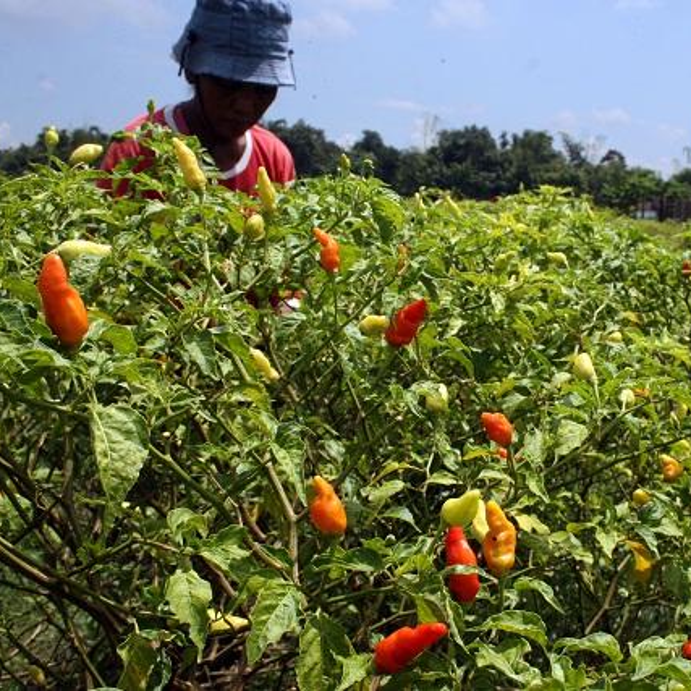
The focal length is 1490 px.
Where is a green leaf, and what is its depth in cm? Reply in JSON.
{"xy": [118, 449], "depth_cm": 72.3}
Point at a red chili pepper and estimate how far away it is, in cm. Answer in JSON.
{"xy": [405, 646], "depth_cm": 78.1}
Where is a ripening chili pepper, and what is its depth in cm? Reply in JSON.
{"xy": [62, 303], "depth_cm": 76.4}
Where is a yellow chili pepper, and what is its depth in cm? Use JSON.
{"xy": [499, 541], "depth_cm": 89.3}
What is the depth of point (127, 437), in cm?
72.8
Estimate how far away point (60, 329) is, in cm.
76.5
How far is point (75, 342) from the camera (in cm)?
76.7
